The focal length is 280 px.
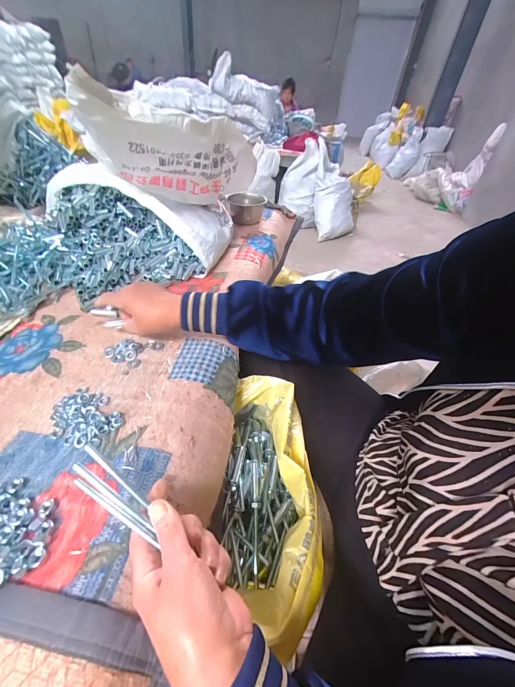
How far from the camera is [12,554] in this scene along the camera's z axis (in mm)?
239

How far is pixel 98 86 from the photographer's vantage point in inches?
15.15

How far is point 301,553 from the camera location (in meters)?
0.282

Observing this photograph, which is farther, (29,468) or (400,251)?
(400,251)

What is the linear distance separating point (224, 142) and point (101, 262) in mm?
354

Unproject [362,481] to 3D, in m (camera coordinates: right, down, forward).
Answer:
(0.124, 0.162, 0.335)

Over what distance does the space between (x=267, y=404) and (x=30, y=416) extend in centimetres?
31.8

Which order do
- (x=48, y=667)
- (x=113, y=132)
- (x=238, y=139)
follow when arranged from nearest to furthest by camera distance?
(x=48, y=667) → (x=113, y=132) → (x=238, y=139)

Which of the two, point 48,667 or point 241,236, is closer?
point 48,667

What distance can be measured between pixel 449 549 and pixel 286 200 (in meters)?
2.363

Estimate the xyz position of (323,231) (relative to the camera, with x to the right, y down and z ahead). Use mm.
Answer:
(564, -961, 2441)

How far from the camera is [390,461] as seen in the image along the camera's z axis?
331 mm

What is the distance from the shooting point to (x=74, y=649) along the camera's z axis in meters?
0.197

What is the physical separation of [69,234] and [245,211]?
1.505 ft

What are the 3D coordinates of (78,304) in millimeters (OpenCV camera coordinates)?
(-328, -71, 519)

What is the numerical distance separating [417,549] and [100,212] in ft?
2.625

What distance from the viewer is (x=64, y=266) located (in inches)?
23.17

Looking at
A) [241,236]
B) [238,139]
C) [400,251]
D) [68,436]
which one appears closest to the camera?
[68,436]

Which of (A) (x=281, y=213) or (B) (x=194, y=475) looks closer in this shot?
(B) (x=194, y=475)

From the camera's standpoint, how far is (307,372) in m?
0.505

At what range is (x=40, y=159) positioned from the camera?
82.4cm

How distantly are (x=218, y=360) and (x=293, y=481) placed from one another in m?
0.193

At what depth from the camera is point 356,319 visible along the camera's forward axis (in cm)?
31.3
